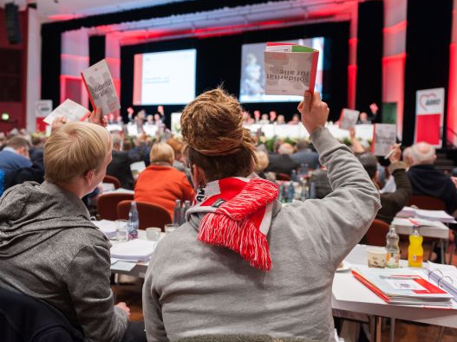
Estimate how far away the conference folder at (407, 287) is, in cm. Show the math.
Edges: (351, 270), (450, 303)
True size ≈ 41.5 cm
Size in pixels = √((450 - 351)² + (303 - 270)²) = 104 px
Focal length ≈ 450 px
Depth = focal length · true size / size in pixels = 450 · 41.5 / 104 = 179.6 cm
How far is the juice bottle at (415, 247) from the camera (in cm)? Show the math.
Edges: (415, 227), (415, 267)
True size ≈ 19.3 cm
Size in pixels = 267 - 227 = 40 px
Depth = focal length · true size / size in pixels = 450 · 19.3 / 40 = 217.1 cm
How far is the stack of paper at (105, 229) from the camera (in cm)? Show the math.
Edges: (95, 220), (114, 238)
True size ≈ 16.8 cm
Size in pixels = √((114 - 95)² + (238 - 220)²) = 26 px
Depth = focal length · true size / size in pixels = 450 · 16.8 / 26 = 290.8 cm
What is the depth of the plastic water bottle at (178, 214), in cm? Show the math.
Edges: (178, 199), (176, 226)
True size ≈ 17.3 cm
Size in pixels = √((178 - 176)² + (226 - 199)²) = 27 px
Depth = focal length · true size / size in pixels = 450 · 17.3 / 27 = 288.3 cm
